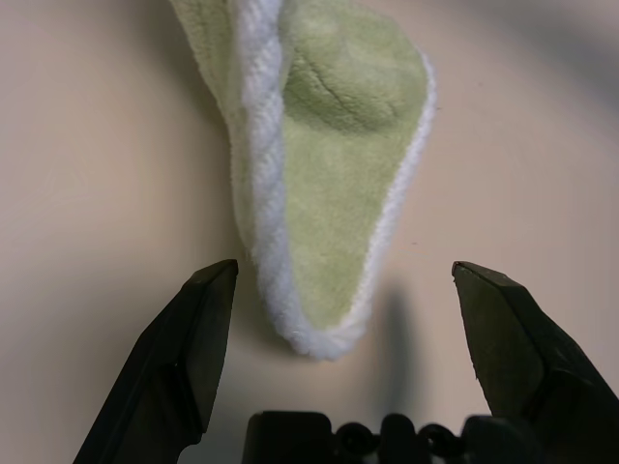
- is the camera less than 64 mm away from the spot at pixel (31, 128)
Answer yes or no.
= No
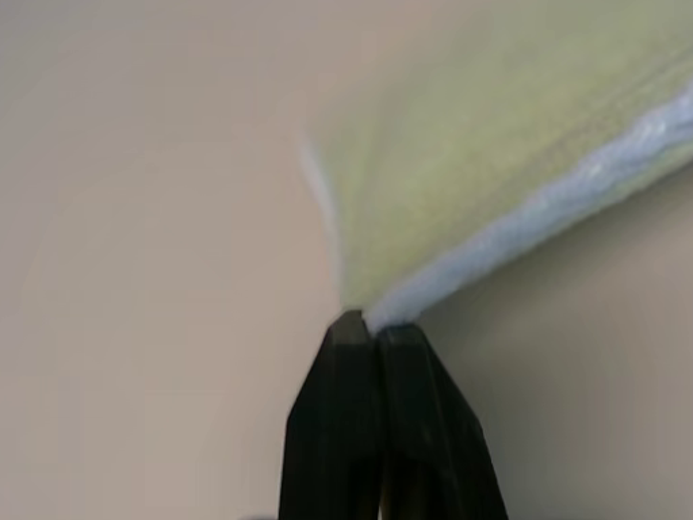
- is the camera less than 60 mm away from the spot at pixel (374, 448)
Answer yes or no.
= No
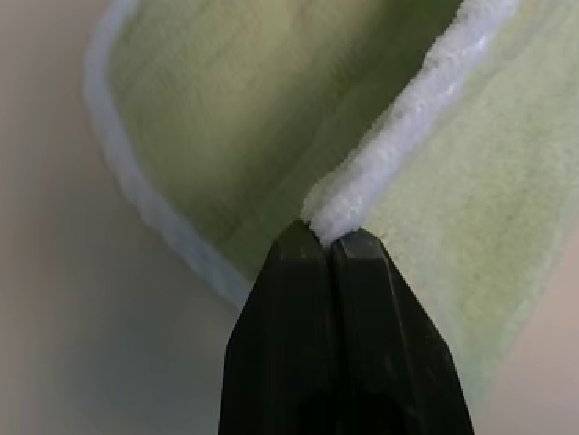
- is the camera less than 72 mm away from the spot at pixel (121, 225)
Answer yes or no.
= No
